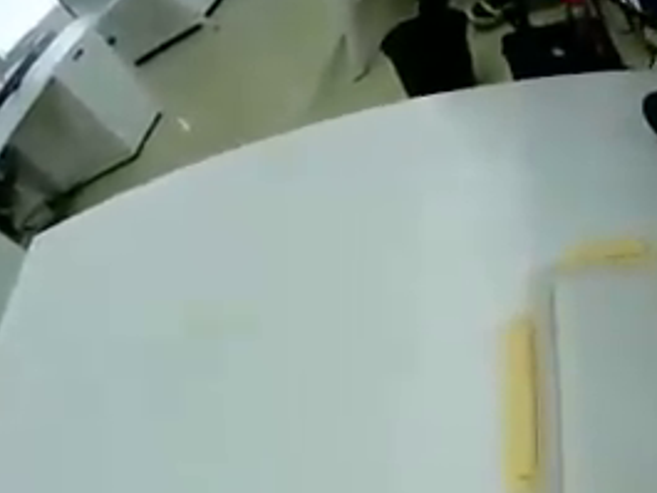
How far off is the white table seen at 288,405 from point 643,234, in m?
0.288
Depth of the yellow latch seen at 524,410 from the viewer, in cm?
28.7
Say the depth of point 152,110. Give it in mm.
2779
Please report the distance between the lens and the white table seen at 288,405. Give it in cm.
38.4
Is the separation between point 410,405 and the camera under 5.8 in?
no
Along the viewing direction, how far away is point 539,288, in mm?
332
